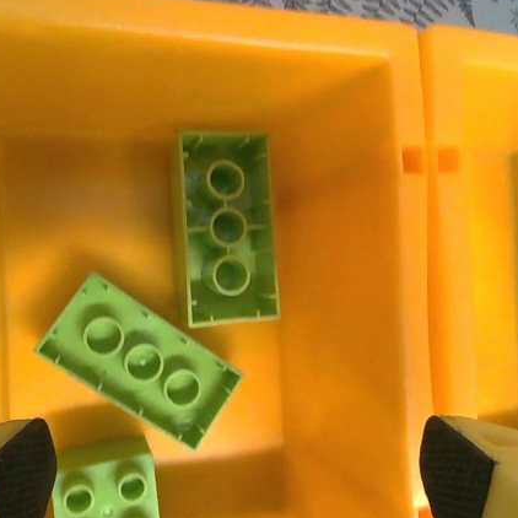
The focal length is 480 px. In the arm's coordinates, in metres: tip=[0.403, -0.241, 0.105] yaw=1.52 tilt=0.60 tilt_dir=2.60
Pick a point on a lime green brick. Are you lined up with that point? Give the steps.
Lime green brick: pixel (106, 507)
Spot straight below the gripper: (177, 388)
Gap right in the image ≈ -0.021 m
Gap up in the image ≈ -0.036 m
Image right, in the arm's axes = (cos(yaw), sin(yaw)) = (cos(1.52), sin(1.52)) = (0.051, 0.999)
Image up, in the arm's axes = (-sin(yaw), cos(yaw)) = (-0.999, 0.051)
Move = gap right × image right + gap up × image up = -0.021 × (0.051, 0.999) + (-0.036) × (-0.999, 0.051) = (0.035, -0.023) m
Goal = tip + move = (0.403, -0.241) + (0.035, -0.023) = (0.438, -0.264) m
Distance to move = √(0.035² + (-0.023)²) = 0.042 m
Lined up (within 0.02 m)? 0.042 ≥ 0.02, so no
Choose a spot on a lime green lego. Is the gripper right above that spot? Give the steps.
Lime green lego: pixel (106, 339)
Spot straight below the gripper: (177, 388)
Gap right in the image ≈ -0.021 m
Gap up in the image ≈ 0.016 m
Image right, in the arm's axes = (cos(yaw), sin(yaw)) = (cos(1.52), sin(1.52)) = (0.051, 0.999)
Image up, in the arm's axes = (-sin(yaw), cos(yaw)) = (-0.999, 0.051)
Move = gap right × image right + gap up × image up = -0.021 × (0.051, 0.999) + 0.016 × (-0.999, 0.051) = (-0.017, -0.020) m
Goal = tip + move = (0.403, -0.241) + (-0.017, -0.020) = (0.386, -0.261) m
Distance to move = √((-0.017)² + (-0.020)²) = 0.026 m
Lined up (within 0.02 m)? 0.026 ≥ 0.02, so no
